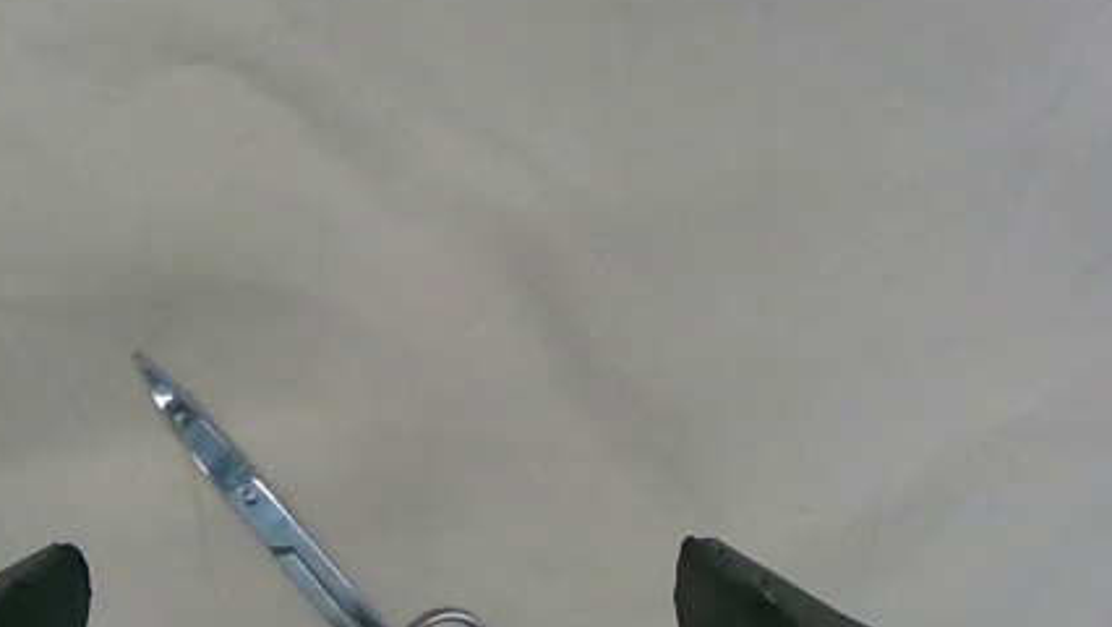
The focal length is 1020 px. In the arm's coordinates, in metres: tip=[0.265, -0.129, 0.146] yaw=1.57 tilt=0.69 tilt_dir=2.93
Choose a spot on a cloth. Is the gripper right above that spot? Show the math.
Cloth: at (612, 158)
Where the gripper would land: (318, 396)
Error right in the image ≈ 0.081 m
Error up in the image ≈ 0.064 m
Image right, in the arm's axes = (cos(yaw), sin(yaw)) = (cos(1.57), sin(1.57)) = (0.001, 1.000)
Image up, in the arm's axes = (-sin(yaw), cos(yaw)) = (-1.000, 0.001)
Move = error right × image right + error up × image up = 0.081 × (0.001, 1.000) + 0.064 × (-1.000, 0.001) = (-0.064, 0.081) m
Target = tip + move = (0.265, -0.129) + (-0.064, 0.081) = (0.201, -0.048) m
Length of the move = √((-0.064)² + 0.081²) = 0.103 m
Lined up (within 0.02 m)? 0.103 ≥ 0.02, so no
